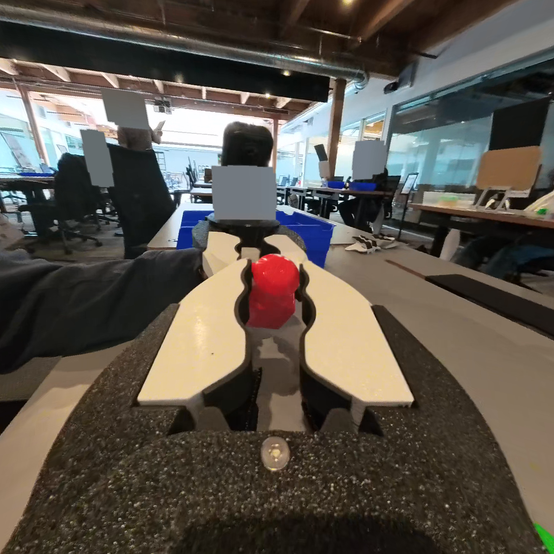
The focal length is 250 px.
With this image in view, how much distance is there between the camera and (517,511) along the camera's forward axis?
1.72 inches

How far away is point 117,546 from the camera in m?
0.037

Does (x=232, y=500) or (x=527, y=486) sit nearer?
(x=232, y=500)

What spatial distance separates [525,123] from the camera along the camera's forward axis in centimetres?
143.2

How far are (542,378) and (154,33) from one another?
533.2 cm

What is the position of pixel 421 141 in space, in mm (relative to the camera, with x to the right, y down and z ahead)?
(2766, -2573, 4822)

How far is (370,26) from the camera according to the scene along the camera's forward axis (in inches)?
150.90

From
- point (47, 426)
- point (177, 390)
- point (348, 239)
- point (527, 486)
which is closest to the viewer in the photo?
point (177, 390)

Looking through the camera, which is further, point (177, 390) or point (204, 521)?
point (177, 390)

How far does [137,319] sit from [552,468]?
380mm

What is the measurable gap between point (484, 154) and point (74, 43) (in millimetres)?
5550

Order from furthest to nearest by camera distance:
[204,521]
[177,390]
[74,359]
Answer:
[74,359] > [177,390] > [204,521]

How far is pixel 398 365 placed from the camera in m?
0.070

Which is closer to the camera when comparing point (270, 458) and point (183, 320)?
point (270, 458)

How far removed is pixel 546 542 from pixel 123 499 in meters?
0.189

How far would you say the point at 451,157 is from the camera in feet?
14.107

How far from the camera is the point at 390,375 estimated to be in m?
0.067

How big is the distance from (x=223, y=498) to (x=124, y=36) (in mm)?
5390

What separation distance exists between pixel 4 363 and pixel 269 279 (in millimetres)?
298

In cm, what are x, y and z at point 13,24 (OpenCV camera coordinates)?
(-366.3, -350.8, 350.6)

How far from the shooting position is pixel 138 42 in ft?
12.008

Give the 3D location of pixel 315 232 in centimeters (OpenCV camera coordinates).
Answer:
(7.2, -8.2, 46.6)

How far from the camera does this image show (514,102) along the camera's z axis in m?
3.402
